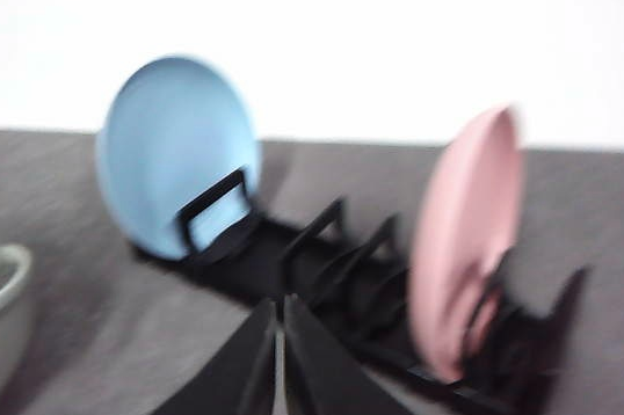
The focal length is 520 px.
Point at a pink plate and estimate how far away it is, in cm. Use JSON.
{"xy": [480, 186], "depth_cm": 42.9}
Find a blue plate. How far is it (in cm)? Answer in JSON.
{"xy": [176, 132], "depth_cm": 54.2}
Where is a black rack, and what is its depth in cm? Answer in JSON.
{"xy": [261, 257], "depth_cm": 54.3}
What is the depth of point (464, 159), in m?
0.321
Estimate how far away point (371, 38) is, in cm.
68.9
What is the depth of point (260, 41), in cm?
71.7
